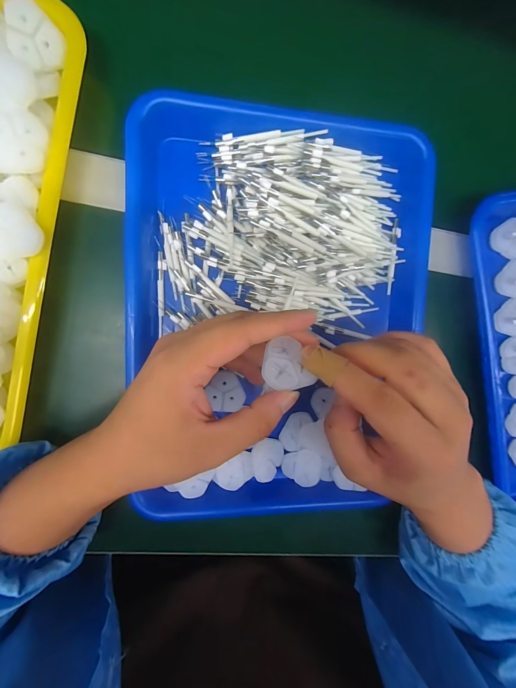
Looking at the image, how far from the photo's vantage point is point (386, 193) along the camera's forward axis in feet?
0.849

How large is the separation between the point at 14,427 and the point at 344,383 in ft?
0.788

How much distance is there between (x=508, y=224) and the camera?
282 millimetres

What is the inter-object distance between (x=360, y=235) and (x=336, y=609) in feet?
1.136

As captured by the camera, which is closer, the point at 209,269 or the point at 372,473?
the point at 372,473

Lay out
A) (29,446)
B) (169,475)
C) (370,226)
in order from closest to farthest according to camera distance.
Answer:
(169,475) < (29,446) < (370,226)

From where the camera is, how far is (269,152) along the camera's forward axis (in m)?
0.234

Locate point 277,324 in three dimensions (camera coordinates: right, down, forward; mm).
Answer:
(11, -11, 173)

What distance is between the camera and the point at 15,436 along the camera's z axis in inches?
8.69

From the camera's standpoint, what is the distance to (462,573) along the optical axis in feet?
0.739

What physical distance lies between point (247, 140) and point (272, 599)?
0.408m

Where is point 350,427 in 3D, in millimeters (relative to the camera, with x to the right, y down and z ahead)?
(61, 55, 195)

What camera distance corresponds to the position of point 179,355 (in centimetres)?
16.0

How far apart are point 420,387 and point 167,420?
0.465ft

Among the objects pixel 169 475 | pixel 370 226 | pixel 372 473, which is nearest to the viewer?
pixel 169 475

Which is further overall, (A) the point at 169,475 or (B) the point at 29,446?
(B) the point at 29,446

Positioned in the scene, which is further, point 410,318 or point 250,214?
point 410,318

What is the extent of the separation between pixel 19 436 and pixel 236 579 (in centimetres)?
23.3

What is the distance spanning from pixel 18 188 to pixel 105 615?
1.023 feet

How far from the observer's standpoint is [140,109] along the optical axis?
211 mm

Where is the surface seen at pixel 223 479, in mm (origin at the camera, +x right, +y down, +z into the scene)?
(-30, 117, 255)

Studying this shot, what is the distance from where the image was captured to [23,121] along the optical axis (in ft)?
0.644

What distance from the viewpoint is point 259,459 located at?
251 millimetres
